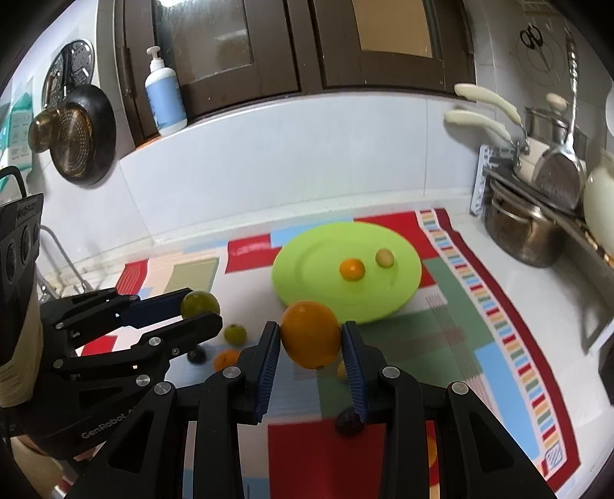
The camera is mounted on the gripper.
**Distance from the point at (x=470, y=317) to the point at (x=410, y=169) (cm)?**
about 28.7 centimeters

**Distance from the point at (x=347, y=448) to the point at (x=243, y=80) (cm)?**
about 55.0 centimeters

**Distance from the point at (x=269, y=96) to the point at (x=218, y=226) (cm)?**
about 27.0 centimeters

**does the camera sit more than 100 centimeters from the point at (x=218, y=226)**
no

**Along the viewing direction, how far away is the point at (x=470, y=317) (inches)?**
about 10.0 inches

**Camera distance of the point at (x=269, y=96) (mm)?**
about 351 millimeters

